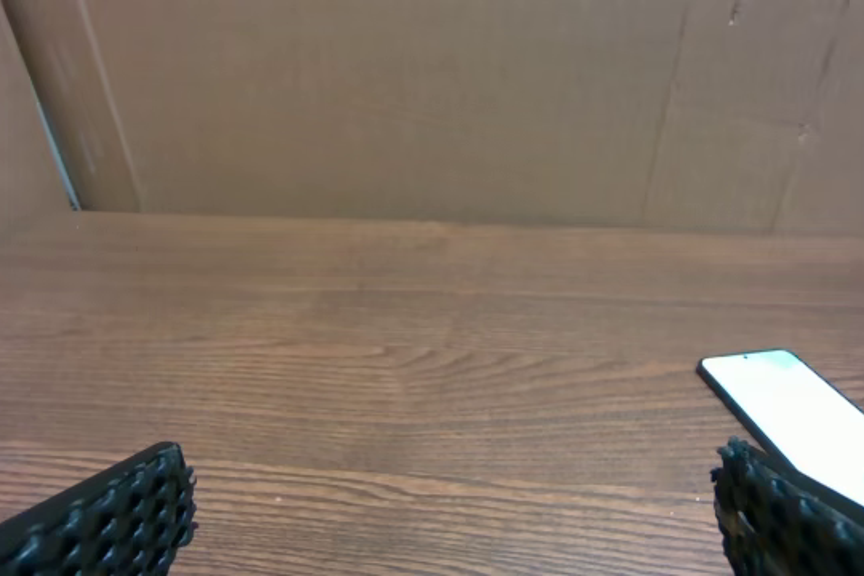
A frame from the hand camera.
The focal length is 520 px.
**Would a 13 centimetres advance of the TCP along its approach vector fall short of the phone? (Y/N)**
Y

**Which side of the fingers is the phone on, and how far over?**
right: 22.8 centimetres

